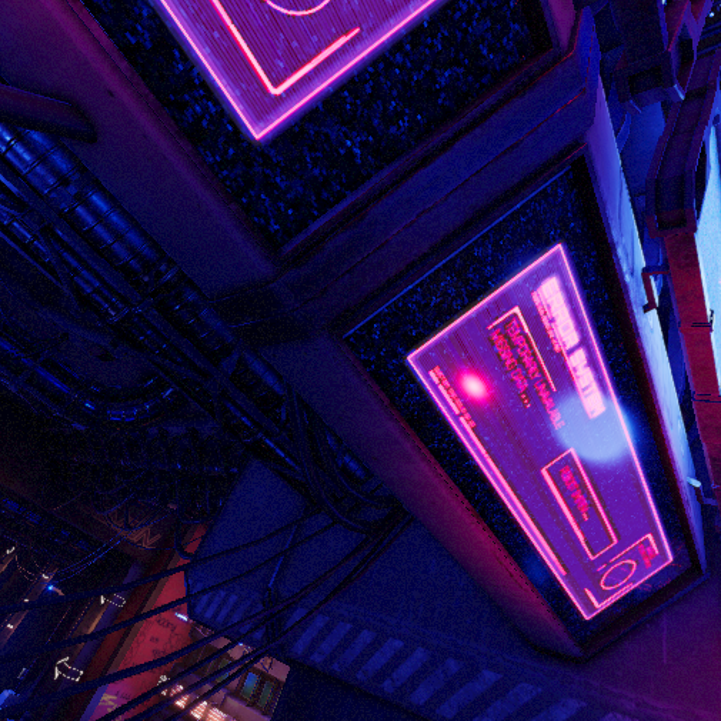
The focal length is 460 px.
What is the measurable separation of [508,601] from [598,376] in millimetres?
2342

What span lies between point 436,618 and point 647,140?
578 cm

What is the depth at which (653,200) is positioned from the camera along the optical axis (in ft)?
7.79

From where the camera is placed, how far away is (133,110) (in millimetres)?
1479

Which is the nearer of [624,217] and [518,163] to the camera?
[518,163]

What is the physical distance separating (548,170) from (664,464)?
8.82 ft

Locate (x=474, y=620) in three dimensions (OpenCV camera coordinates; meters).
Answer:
(1.33, 3.05, 5.52)

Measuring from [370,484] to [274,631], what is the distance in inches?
107

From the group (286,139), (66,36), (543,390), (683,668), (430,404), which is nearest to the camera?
(66,36)

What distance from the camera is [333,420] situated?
2.67 metres

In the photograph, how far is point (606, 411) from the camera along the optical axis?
313 cm

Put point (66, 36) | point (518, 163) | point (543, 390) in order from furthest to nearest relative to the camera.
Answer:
point (543, 390), point (518, 163), point (66, 36)

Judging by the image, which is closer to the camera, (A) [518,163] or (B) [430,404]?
(A) [518,163]

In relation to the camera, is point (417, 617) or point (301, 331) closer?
point (301, 331)

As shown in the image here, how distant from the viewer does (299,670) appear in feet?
23.4

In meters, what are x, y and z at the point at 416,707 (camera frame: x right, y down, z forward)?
(0.68, 4.32, 5.85)

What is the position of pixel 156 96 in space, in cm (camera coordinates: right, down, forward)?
(-71, -91, 152)

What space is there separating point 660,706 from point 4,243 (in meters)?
12.9

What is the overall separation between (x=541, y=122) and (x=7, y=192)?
4.94 metres

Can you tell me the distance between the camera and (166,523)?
97.4ft

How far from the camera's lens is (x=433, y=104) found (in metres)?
1.84

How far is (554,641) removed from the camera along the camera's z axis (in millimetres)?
4573

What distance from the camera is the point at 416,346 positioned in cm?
237
